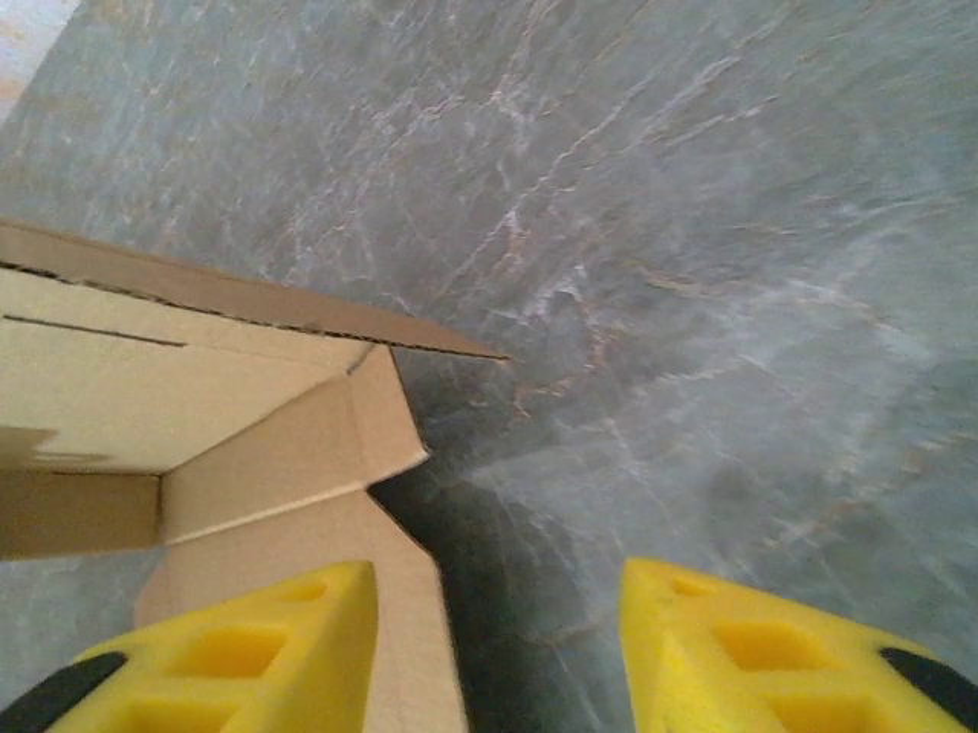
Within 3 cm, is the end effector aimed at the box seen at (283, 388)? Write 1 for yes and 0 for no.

0

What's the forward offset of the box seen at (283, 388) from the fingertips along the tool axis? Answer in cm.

About 10.6 cm, forward only.

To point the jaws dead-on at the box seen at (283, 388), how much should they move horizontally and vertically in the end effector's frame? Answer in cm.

Move the gripper 7.1 cm left and 2.3 cm down.

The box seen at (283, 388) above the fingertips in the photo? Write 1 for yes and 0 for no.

1.

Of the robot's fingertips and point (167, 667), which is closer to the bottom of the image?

Point (167, 667) is nearer the bottom of the image than the robot's fingertips.

